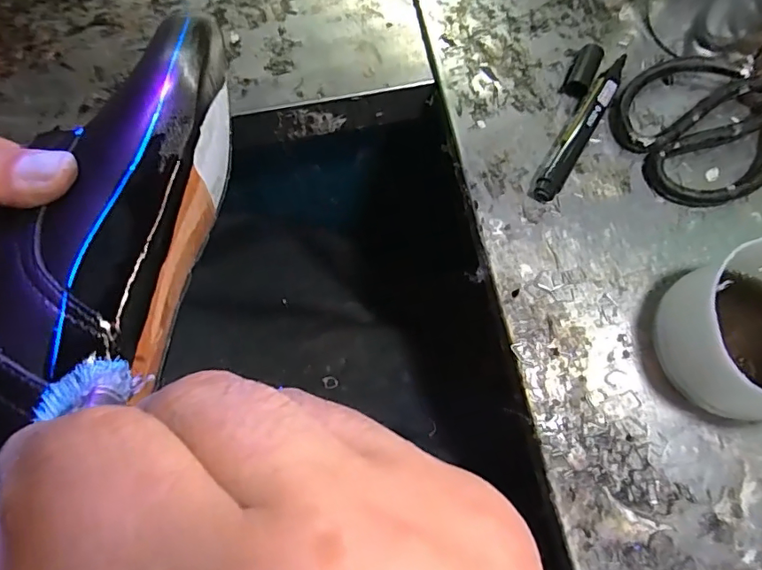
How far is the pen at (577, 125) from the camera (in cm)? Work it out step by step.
Opposite edges: (621, 56), (538, 201)
Physical span across the view ≈ 11.4 cm
Span in pixels = √((621 − 538)² + (201 − 56)²) = 167 px
Focal length ≈ 500 px
Distance = focal length × physical span ÷ span in pixels = 500 × 11.4 ÷ 167 = 34.1 cm
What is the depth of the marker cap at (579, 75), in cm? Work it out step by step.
Opposite edges: (594, 43), (570, 97)
Physical span across the view ≈ 4.1 cm
Span in pixels = √((594 − 570)² + (97 − 43)²) = 59 px
Distance = focal length × physical span ÷ span in pixels = 500 × 4.1 ÷ 59 = 34.7 cm
